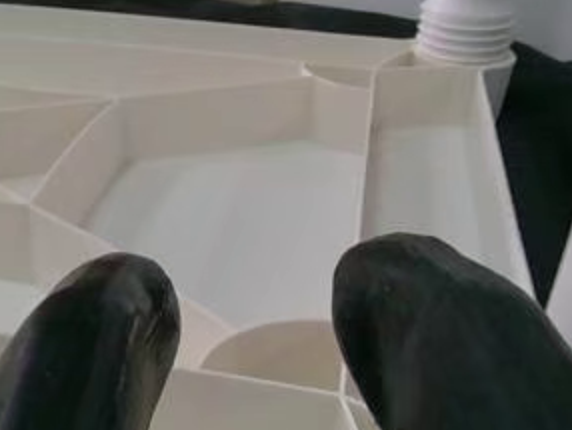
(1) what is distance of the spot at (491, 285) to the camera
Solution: 8.0 cm
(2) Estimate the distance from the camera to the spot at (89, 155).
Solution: 33.8 cm
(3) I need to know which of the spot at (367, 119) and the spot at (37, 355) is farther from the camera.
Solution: the spot at (367, 119)
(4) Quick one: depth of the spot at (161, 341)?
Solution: 8.7 cm
